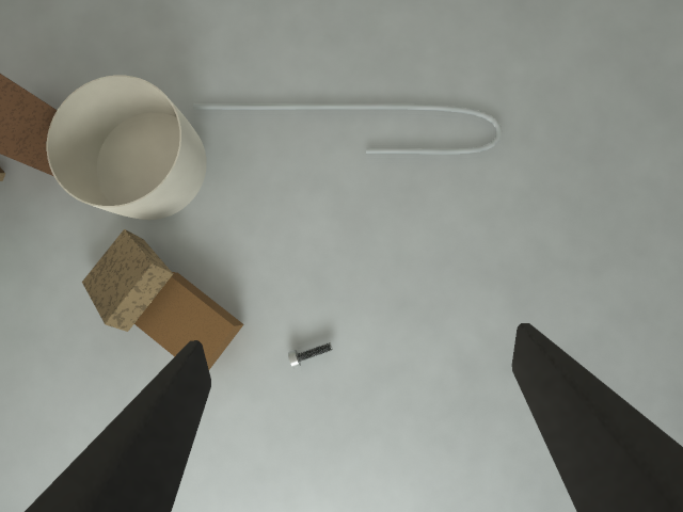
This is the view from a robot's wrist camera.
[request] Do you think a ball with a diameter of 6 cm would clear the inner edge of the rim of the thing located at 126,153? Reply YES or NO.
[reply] YES.
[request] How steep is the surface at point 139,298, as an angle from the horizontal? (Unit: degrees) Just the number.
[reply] 57
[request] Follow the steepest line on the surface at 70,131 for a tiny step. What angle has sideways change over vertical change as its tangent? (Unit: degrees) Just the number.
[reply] 1
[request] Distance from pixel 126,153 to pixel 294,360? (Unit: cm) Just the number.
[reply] 26
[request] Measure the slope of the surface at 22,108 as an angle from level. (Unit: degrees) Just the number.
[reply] 90
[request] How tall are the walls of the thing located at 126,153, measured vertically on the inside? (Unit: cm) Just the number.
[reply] 6
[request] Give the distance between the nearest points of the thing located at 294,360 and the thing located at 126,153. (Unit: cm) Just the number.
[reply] 17
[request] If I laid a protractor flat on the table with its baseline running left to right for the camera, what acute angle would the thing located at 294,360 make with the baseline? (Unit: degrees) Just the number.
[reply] 19
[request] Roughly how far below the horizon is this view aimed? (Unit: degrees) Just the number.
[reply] 83
